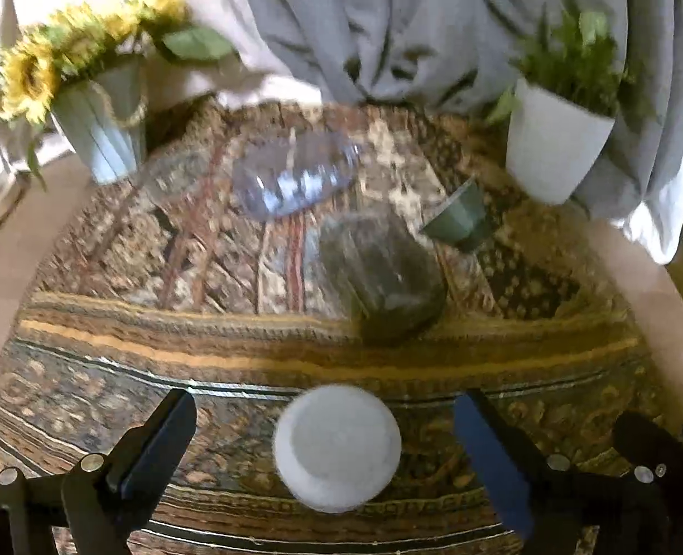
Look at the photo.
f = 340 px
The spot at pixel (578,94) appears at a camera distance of 30 cm.
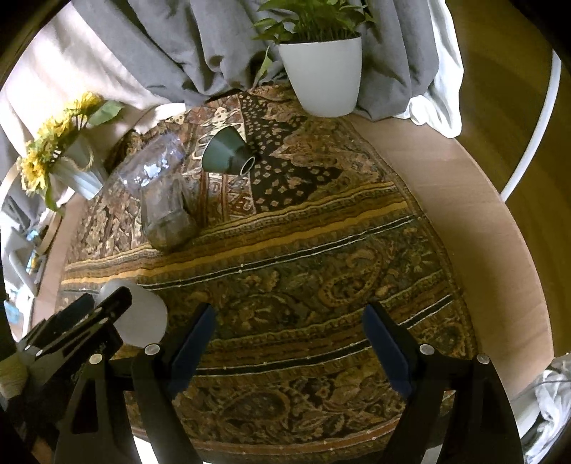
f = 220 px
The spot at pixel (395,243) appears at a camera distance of 20 cm.
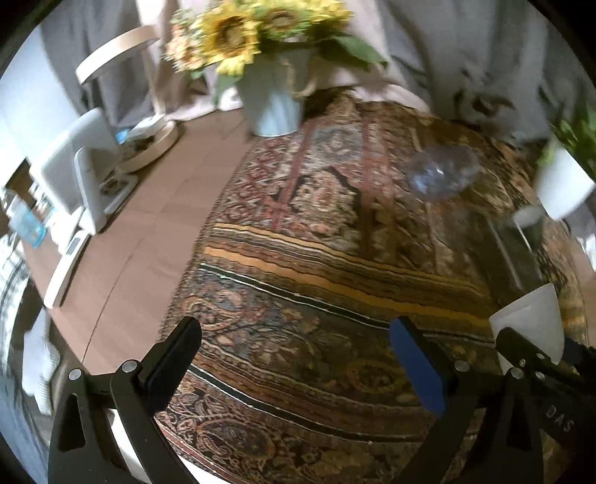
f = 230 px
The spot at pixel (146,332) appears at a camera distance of 20 cm.
